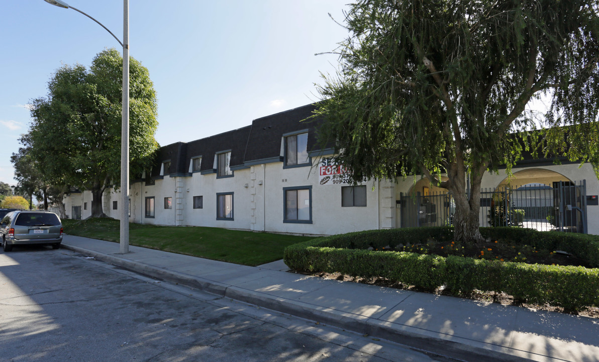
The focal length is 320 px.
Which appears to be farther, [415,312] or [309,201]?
[309,201]

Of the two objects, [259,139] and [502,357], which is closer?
[502,357]

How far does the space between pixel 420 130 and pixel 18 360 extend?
777cm

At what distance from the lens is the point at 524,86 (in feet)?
26.5

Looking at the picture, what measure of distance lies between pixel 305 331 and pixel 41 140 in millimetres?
27001

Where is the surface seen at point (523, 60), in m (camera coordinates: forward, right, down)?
(7.64, 5.29, -2.85)

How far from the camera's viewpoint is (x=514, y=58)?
7.68 metres

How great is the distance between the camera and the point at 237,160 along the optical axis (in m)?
20.3

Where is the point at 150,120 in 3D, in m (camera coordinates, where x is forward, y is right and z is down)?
(26.14, -12.05, -4.86)

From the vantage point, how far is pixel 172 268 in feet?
30.6

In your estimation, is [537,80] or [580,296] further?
[537,80]

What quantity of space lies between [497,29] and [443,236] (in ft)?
22.0

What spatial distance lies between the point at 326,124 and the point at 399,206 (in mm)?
6352

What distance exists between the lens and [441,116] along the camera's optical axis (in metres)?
8.77

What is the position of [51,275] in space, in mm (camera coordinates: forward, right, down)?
(9039, -6936, 2635)

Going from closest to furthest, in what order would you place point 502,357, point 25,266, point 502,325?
1. point 502,357
2. point 502,325
3. point 25,266

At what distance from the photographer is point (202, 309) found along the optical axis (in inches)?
238

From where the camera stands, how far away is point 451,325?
15.3ft

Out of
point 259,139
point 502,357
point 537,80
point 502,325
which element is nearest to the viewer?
point 502,357

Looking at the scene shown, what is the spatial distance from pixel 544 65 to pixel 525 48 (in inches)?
28.2

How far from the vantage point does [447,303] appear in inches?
223

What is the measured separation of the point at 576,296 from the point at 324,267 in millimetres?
4677

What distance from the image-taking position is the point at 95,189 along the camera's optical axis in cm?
2872
